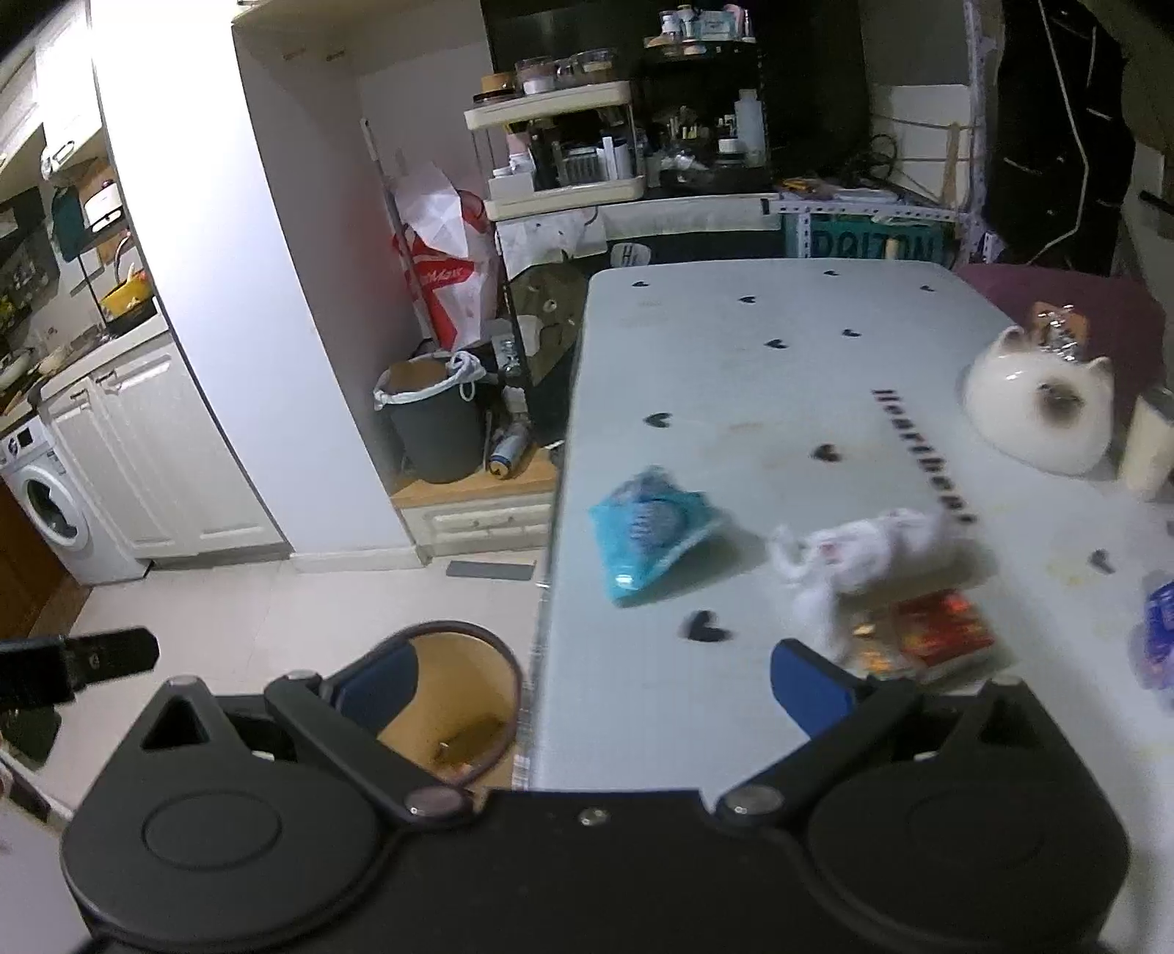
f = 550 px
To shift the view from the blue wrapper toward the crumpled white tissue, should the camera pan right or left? right
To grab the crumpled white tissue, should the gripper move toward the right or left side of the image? right
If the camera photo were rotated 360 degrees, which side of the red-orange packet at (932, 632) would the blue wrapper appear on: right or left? left
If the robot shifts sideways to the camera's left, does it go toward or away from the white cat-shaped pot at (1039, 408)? away from
